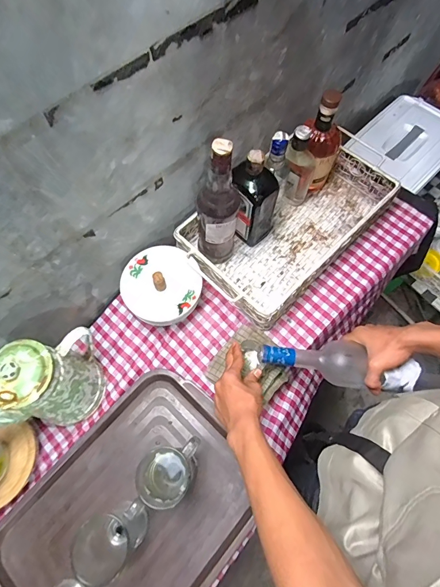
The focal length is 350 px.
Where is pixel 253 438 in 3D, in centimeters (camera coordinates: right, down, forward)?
(4.2, 18.3, 45.0)

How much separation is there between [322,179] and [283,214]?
11.7 cm

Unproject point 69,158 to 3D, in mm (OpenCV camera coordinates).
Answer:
(-189, -170, 423)

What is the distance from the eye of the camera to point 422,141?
102.2cm

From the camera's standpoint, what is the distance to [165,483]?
55.4 centimetres

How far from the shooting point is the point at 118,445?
25.15 inches

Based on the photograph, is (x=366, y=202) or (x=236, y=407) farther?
(x=366, y=202)

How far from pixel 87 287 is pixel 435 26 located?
122.6cm

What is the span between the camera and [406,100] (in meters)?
1.074

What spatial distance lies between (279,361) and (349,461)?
0.176 metres

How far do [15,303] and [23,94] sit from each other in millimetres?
320

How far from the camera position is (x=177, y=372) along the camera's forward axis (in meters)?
0.671

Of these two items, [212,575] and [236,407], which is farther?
[212,575]

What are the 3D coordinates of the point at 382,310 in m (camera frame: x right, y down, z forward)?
(0.680, 0.066, 1.464)

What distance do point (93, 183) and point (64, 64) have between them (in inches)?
6.27

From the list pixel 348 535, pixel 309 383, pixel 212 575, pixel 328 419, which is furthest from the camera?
pixel 328 419

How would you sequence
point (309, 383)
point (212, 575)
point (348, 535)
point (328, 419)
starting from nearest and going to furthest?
point (348, 535)
point (212, 575)
point (309, 383)
point (328, 419)

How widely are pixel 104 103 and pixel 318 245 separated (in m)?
0.498

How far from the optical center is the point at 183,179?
63.0 centimetres

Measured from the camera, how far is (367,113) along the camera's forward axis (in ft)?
3.491

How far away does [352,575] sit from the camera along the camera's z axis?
0.320 meters

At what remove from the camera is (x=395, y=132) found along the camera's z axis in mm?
1074
